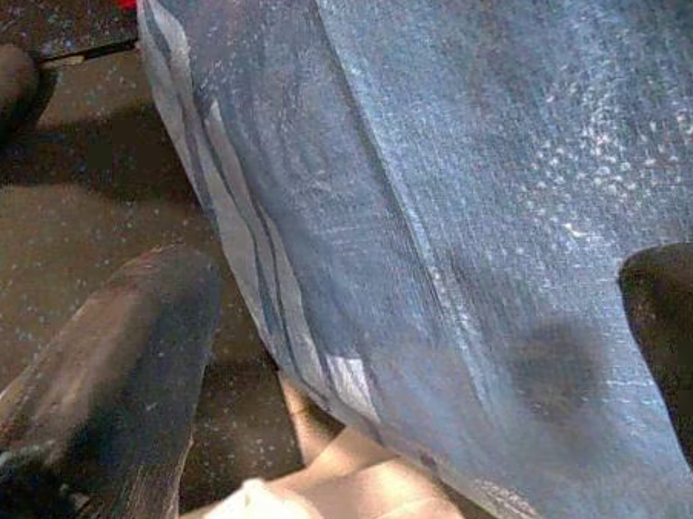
Can you tell how far point <492, 255> is from the camera (centimeters)?
Approx. 15.9 cm
Which one is farther, camera-wise: point <558, 452> or point <629, 181>?
Point <558, 452>
How far apart, point to point, are point <89, 145> and point <629, 181> (centimeters)?
Approx. 61.7 cm
What depth would a depth sensor at the camera report for point <89, 145> (centimeters)?
Approx. 63.7 cm
Camera-to-point <467, 235> range (centimeters)?
Approx. 16.2 cm
